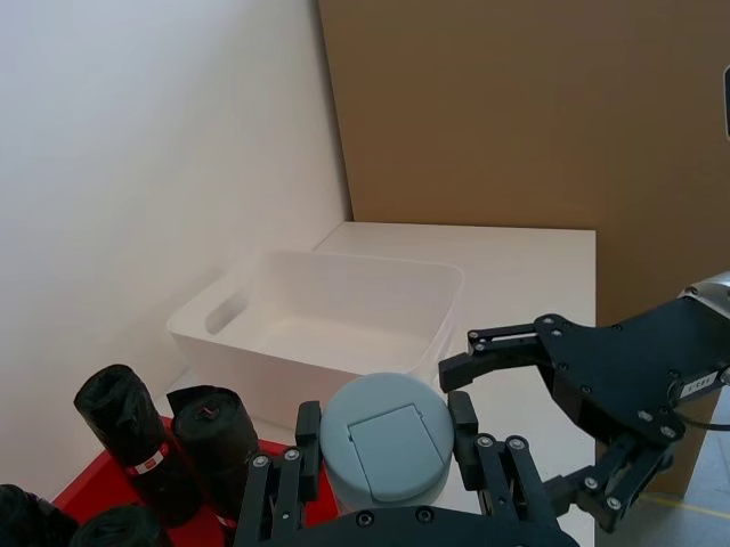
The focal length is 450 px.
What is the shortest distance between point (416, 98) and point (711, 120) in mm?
441

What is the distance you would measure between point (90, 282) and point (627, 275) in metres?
0.819

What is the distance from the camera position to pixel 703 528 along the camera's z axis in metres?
0.958

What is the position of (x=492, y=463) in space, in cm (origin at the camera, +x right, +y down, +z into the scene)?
(4.2, 6.5, 14.9)

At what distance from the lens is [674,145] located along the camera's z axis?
2.209ft

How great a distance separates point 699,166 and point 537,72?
28.3 centimetres

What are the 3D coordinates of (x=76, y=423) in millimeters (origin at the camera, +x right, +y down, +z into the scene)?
(-306, 164, 469)

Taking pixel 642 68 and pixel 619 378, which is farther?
pixel 642 68

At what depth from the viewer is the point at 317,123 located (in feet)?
2.762

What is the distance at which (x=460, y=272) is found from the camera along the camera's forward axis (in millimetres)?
497

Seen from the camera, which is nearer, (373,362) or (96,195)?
(96,195)

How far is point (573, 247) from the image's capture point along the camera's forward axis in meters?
0.734

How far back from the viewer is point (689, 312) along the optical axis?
23.8 centimetres

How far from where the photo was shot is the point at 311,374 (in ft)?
1.322

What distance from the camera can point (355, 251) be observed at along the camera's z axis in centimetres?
83.2

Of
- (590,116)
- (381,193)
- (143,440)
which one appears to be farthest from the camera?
(381,193)

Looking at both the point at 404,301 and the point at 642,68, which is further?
the point at 642,68

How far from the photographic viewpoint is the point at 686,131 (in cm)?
65.9

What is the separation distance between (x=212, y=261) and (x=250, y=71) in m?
0.291

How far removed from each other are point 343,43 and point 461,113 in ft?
0.796

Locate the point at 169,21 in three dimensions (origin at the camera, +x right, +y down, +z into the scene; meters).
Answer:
(-0.237, -0.297, 0.534)

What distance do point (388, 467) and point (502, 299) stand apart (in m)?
0.512

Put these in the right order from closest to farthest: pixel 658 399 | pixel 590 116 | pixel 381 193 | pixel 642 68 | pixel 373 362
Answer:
pixel 658 399, pixel 373 362, pixel 642 68, pixel 590 116, pixel 381 193
